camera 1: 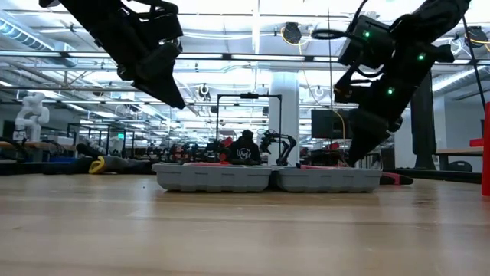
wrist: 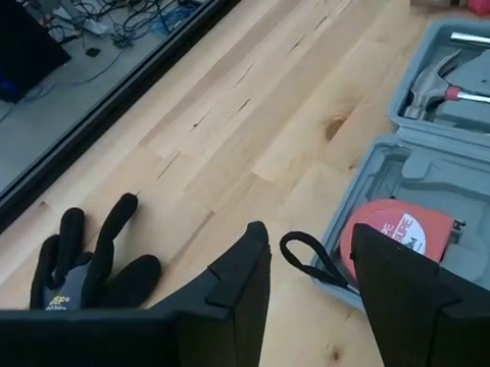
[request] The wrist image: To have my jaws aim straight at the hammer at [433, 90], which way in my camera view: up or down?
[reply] The gripper should go up.
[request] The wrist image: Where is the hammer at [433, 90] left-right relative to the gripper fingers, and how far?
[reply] About 10.7 centimeters to the right.
